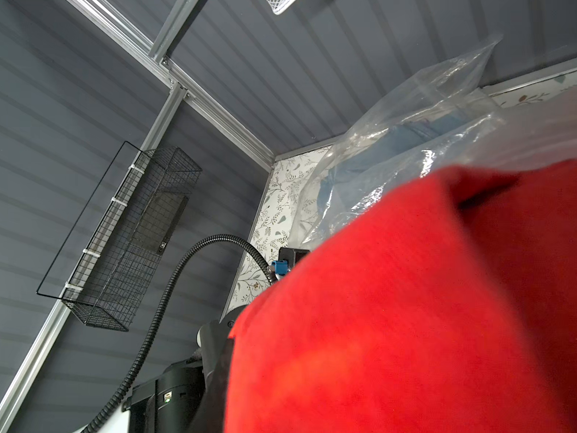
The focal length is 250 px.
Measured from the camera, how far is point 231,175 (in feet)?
2.620

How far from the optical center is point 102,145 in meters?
0.544

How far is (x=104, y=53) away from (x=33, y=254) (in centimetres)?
47.6

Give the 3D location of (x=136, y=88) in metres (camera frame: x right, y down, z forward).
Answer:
(-0.408, -0.320, 0.606)

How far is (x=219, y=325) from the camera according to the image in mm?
209

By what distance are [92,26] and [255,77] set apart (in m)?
0.415

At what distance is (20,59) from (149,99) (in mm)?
259

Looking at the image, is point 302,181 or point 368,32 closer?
point 368,32

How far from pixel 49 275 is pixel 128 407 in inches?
17.10

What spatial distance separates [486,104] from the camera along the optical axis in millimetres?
475

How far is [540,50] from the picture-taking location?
438 mm

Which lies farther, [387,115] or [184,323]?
[184,323]

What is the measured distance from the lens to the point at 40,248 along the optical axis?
0.454m

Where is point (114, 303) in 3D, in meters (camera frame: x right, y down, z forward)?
(-0.418, 0.196, 0.539)

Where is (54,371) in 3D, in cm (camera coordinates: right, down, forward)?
(-49.8, 30.8, 46.1)

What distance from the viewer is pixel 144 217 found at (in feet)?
1.875

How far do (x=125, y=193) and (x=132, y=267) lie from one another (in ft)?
0.570

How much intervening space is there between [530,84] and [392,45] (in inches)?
8.92

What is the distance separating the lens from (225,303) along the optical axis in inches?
29.75

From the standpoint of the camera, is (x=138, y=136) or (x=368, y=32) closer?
(x=368, y=32)

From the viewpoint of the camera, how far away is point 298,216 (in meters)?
0.645
